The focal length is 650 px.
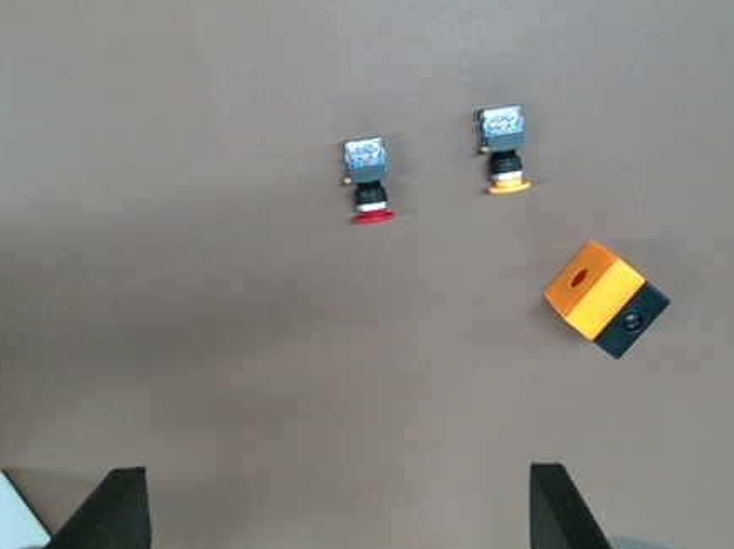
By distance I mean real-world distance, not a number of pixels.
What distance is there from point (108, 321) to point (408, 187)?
1.065ft

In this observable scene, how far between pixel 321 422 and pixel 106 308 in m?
0.24

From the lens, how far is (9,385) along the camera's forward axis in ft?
2.20

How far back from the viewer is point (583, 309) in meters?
0.57

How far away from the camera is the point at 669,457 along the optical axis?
689mm

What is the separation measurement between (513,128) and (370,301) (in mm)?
214

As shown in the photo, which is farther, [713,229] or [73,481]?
[73,481]

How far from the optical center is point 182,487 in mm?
701

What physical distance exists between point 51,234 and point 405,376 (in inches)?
14.67

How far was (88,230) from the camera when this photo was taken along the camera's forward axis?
625 mm

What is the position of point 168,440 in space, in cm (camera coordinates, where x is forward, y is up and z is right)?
(68.5, -17.2, -20.5)

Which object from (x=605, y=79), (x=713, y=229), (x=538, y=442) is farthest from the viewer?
(x=538, y=442)

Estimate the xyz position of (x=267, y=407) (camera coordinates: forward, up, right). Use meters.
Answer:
(0.675, -0.135, -0.101)

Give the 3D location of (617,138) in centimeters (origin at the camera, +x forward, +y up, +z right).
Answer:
(59.7, 12.8, 23.5)

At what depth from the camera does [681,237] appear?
24.54 inches

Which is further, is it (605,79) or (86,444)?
(86,444)

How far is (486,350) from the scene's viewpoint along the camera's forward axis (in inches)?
25.84

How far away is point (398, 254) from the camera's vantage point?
24.80 inches

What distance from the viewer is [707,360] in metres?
0.66

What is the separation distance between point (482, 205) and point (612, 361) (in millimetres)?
212

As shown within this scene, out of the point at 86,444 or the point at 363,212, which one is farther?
the point at 86,444

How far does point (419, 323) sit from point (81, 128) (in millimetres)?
369

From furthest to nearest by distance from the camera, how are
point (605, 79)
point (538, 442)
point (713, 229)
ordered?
1. point (538, 442)
2. point (713, 229)
3. point (605, 79)
